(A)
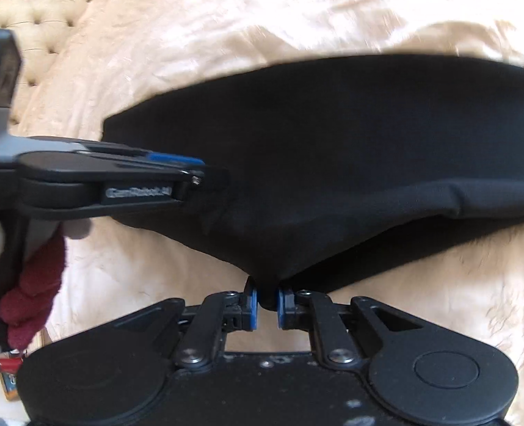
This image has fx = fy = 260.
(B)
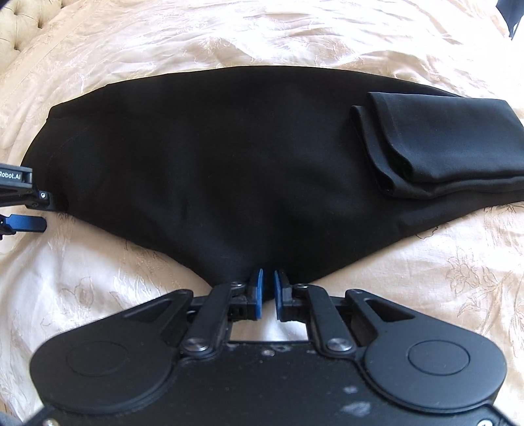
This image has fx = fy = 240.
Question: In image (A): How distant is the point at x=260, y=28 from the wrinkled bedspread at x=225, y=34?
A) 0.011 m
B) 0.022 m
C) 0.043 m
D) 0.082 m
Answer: C) 0.043 m

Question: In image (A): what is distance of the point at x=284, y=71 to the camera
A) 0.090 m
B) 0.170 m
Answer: B) 0.170 m

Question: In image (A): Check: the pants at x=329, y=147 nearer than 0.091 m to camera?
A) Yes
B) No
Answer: B) No

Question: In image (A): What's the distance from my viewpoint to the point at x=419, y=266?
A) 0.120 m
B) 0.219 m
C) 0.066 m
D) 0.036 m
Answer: A) 0.120 m

